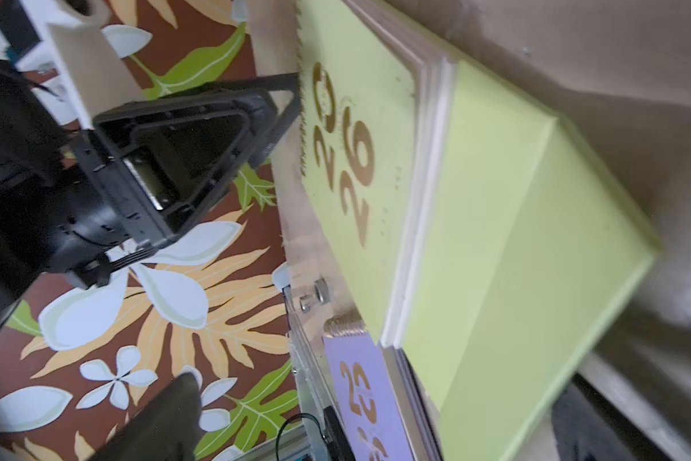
| horizontal and vertical gripper correction for the lilac calendar | left: 0.003 m; down: 0.161 m |
| the lilac calendar forward distance from tips along the tool axis | 0.101 m |
